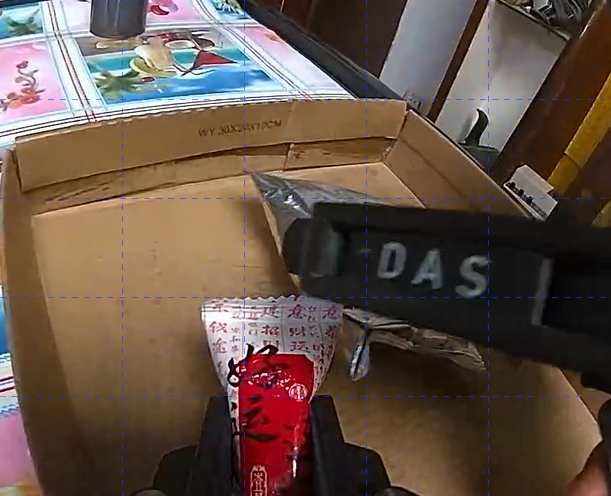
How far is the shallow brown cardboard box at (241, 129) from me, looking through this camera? 0.207 meters
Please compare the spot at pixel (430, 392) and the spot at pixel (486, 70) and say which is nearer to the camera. the spot at pixel (430, 392)
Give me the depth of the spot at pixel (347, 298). 0.081 meters
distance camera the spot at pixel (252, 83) 0.311 meters
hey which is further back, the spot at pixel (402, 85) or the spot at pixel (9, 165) the spot at pixel (402, 85)
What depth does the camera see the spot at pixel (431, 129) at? 0.242 meters
